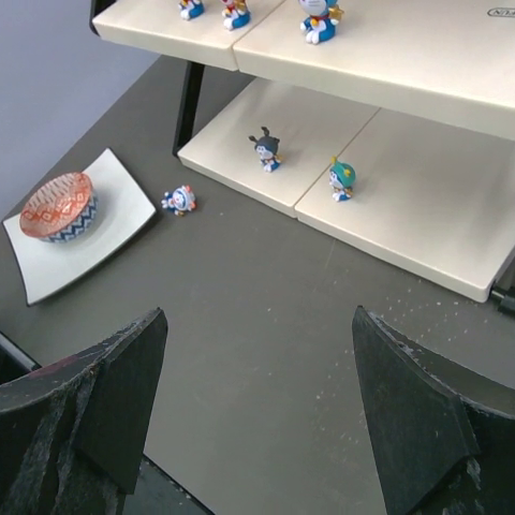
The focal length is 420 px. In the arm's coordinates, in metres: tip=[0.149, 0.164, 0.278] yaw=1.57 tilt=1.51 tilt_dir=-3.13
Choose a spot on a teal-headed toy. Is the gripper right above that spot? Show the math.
Teal-headed toy: pixel (341, 174)
Spot straight below the gripper: (357, 464)
Gap right in the image ≈ 0.028 m (measured parallel to the ground, though from here the point appears left of the landing spot)
Gap up in the image ≈ 0.271 m
Image right, in the arm's axes = (cos(yaw), sin(yaw)) = (cos(1.57), sin(1.57)) = (0.001, 1.000)
Image up, in the arm's axes = (-sin(yaw), cos(yaw)) = (-1.000, 0.001)
Move = gap right * image right + gap up * image up = 0.028 * (0.001, 1.000) + 0.271 * (-1.000, 0.001) = (-0.271, 0.028) m
Target = tip + move = (0.149, 0.164) + (-0.271, 0.028) = (-0.122, 0.192) m
Length of the move = sqrt((-0.271)^2 + 0.028^2) = 0.272 m
Lined up (within 0.02 m)? 0.272 >= 0.02, so no
